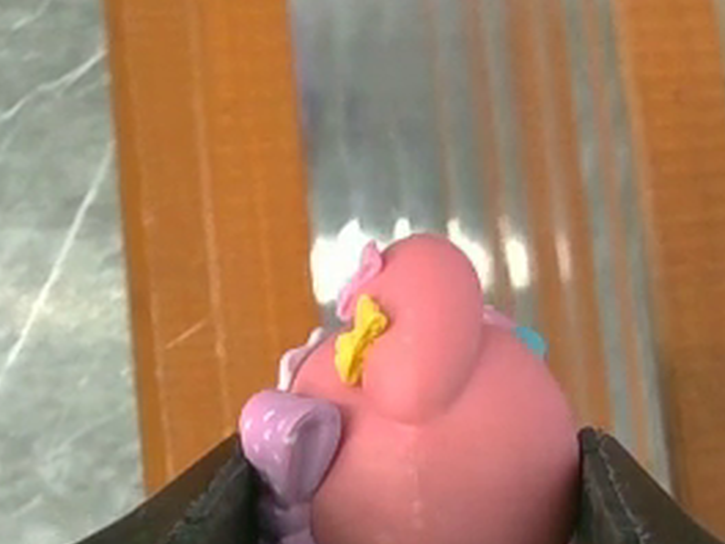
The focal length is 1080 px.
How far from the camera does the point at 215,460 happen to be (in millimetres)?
129

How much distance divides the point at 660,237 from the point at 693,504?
0.051m

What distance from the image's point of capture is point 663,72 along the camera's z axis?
0.692ft

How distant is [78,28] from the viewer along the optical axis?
1.714 ft

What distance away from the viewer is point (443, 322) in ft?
0.430

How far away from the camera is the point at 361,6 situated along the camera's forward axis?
1.693 ft

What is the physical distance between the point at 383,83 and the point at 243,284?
0.319 m

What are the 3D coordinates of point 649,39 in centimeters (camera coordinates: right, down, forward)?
(5.7, -4.6, 21.2)

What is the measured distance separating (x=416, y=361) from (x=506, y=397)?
0.013 meters

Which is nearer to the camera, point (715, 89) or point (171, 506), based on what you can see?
point (171, 506)

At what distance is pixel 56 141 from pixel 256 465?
1.361ft

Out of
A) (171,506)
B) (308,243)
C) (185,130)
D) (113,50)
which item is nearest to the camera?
(171,506)

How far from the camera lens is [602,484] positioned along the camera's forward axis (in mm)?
117

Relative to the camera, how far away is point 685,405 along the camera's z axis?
0.662ft

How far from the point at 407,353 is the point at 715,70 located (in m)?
0.116

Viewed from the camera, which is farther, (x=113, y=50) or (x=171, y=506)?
(x=113, y=50)

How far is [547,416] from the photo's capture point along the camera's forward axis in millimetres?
135

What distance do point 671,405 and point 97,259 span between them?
0.356m

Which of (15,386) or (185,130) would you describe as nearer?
(185,130)

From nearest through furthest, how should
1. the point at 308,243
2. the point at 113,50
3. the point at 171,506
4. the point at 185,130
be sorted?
1. the point at 171,506
2. the point at 308,243
3. the point at 185,130
4. the point at 113,50

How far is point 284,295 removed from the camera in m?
0.207

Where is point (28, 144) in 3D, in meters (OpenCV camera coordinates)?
(-0.153, -0.058, 0.516)

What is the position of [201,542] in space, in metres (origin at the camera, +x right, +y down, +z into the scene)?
(-0.016, 0.027, 0.106)
